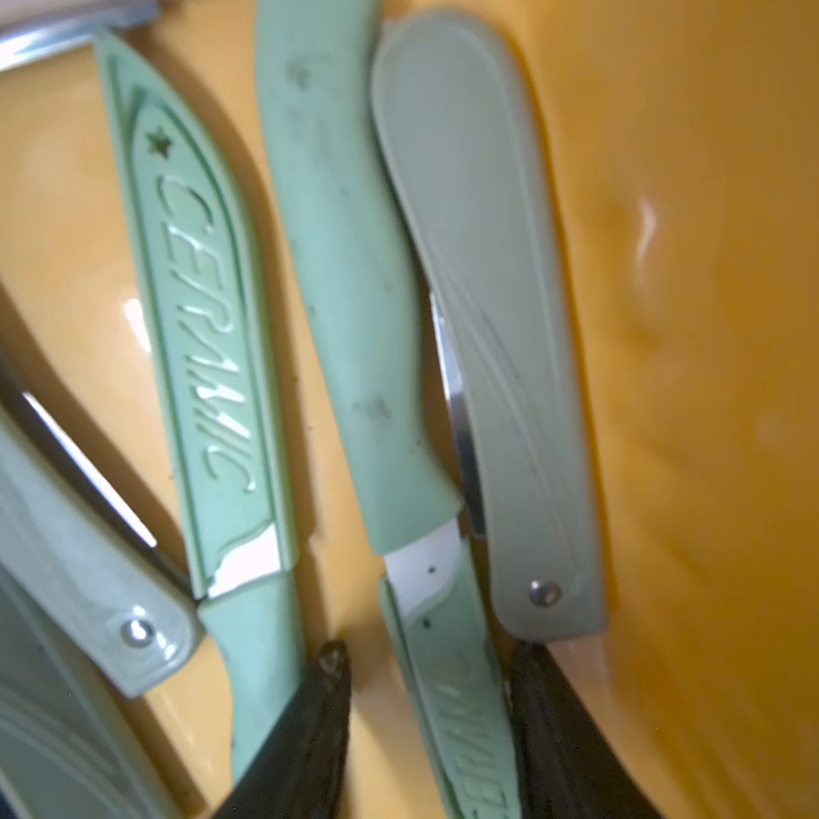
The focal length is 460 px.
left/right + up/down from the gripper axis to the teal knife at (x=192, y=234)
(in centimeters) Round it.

3 cm to the left, 8 cm up

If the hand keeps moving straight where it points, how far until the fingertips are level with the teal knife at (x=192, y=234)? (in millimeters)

8 mm

